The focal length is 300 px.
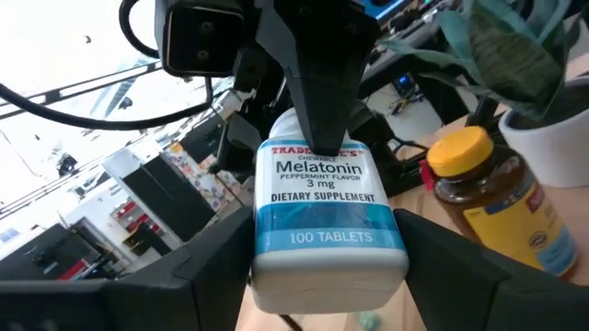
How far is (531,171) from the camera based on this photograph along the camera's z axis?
22.6cm

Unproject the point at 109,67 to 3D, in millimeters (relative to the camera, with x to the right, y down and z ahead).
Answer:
(-2470, -1328, 3897)

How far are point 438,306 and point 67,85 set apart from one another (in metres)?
3.628

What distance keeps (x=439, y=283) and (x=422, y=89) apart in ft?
2.848

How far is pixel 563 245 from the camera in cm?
23.1

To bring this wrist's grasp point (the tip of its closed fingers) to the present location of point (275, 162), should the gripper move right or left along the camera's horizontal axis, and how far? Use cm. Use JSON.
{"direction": "left", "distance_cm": 1.8}

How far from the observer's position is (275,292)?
0.090 m

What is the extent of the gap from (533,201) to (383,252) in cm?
20.2

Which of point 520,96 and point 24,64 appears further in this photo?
point 24,64

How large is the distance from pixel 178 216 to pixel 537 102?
16.743ft

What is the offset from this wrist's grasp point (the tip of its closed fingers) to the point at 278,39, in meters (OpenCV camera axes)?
(-0.019, -0.082, 0.036)

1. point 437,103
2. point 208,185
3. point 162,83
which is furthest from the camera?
point 208,185

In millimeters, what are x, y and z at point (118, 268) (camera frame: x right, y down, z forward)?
(-1852, 1046, 3059)

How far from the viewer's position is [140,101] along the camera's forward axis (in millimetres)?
4707

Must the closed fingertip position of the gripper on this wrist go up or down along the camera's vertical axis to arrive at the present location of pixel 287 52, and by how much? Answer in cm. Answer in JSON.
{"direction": "up", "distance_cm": 7.4}

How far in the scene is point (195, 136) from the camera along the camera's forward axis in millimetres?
4353

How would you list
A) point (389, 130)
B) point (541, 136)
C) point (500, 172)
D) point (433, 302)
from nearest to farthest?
point (433, 302) < point (500, 172) < point (541, 136) < point (389, 130)

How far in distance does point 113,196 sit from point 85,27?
7.416ft

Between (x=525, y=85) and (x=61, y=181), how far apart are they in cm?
504.0

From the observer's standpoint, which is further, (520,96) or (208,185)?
(208,185)

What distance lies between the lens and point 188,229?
4.838 meters

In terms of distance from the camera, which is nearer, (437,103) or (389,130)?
(389,130)

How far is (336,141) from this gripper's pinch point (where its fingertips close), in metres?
0.033

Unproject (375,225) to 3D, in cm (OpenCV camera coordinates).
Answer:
(2.5, 1.8, 9.4)

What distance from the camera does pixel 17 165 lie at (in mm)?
3743

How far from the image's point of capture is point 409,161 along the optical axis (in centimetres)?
53.6

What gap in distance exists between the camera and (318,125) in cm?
12.3
